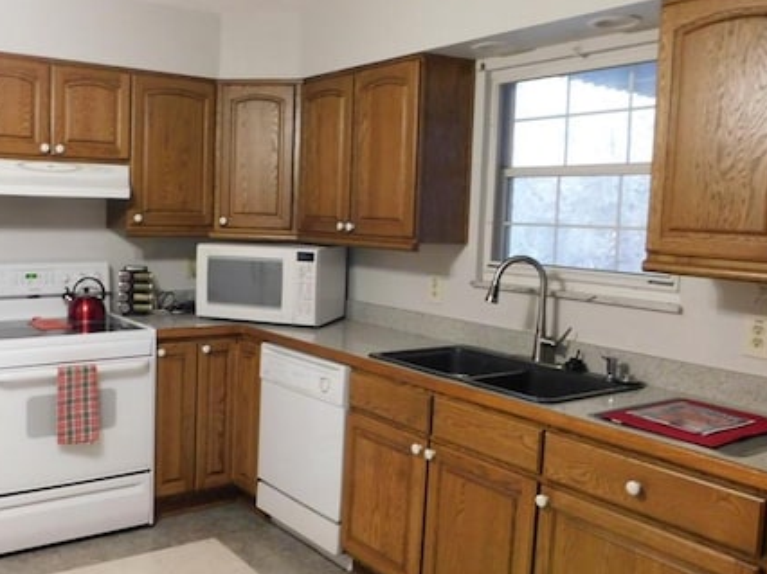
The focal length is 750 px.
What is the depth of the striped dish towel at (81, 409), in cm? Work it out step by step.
Edge pixels: (78, 364), (78, 445)
Physical span ≈ 32.9 cm
Span in the image = 445 - 364 = 81 px
Depth = focal length * physical span / span in the image = 750 * 32.9 / 81 = 304.6 cm
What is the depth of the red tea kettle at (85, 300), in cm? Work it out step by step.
Edge pixels: (85, 275), (85, 331)
Physical span ≈ 25.1 cm
Span in the image = 331 - 275 = 56 px
Depth = focal length * physical span / span in the image = 750 * 25.1 / 56 = 336.2 cm
